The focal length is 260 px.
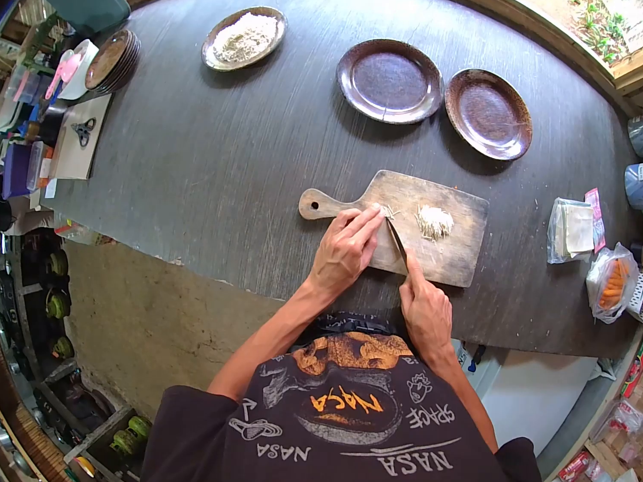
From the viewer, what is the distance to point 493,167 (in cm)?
39.7

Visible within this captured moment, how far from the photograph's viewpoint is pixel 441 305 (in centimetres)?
35.0

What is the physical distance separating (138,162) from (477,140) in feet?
2.277

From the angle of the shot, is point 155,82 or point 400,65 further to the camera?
point 155,82

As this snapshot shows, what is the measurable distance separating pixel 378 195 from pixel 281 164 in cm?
17.3

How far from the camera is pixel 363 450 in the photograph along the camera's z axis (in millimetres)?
166

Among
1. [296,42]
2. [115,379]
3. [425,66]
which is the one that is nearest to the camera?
[425,66]

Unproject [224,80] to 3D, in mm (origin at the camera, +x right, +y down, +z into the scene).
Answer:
(-200, -330, 437)

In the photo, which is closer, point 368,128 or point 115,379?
point 368,128

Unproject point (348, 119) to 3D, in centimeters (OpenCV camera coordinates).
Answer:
(4.5, -21.1, 42.2)

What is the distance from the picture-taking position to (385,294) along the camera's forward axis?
435 millimetres

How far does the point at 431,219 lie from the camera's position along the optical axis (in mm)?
400

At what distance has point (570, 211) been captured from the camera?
355 millimetres

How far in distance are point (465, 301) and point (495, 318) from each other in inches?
3.42

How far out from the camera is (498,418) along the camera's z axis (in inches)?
19.93

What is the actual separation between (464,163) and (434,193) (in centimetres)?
9.2

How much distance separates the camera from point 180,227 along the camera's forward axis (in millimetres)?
466

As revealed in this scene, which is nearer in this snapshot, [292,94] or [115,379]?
[292,94]

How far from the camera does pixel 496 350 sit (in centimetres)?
55.3

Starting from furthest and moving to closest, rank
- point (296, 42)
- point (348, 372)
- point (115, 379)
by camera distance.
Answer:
point (115, 379) > point (296, 42) > point (348, 372)

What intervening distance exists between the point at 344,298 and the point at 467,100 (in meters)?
0.436

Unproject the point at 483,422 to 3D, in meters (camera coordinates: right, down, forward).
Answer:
(0.258, 0.289, 0.285)

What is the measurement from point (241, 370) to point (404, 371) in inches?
9.30
